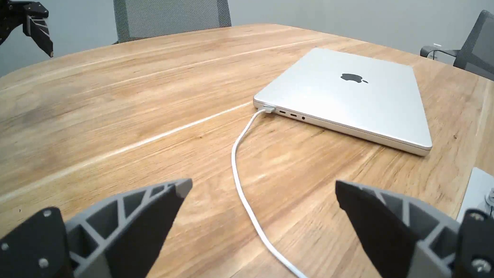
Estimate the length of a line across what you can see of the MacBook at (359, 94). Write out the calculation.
True size ≈ 21.8 cm
Edges: (282, 73), (425, 113)
Size in pixels = √((425 − 282)² + (113 − 73)²) = 148 px
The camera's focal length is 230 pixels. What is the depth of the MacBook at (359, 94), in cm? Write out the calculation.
Depth = focal length × true size ÷ size in pixels = 230 × 21.8 ÷ 148 = 33.9 cm
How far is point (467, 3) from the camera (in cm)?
156.7
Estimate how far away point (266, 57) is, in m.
0.518
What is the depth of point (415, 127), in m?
0.261
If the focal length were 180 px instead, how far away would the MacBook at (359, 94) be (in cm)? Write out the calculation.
Depth = focal length × true size ÷ size in pixels = 180 × 21.8 ÷ 148 = 26.5 cm
